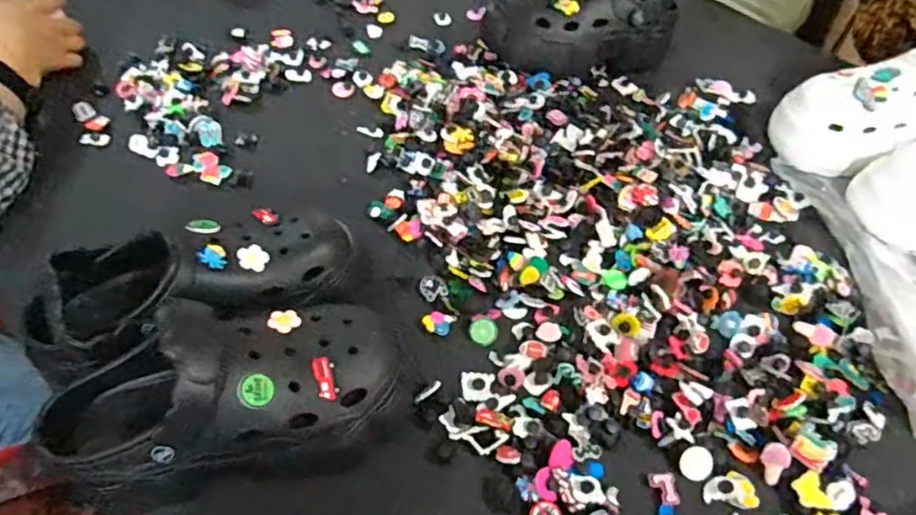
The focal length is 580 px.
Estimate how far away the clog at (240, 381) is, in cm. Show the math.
Endpoints: (38, 423), (401, 370)
True size ≈ 27.9 cm
Size in pixels = sqrt((401 - 38)^2 + (423 - 370)^2) = 367 px
Depth = focal length * true size / size in pixels = 580 * 27.9 / 367 = 44.1 cm
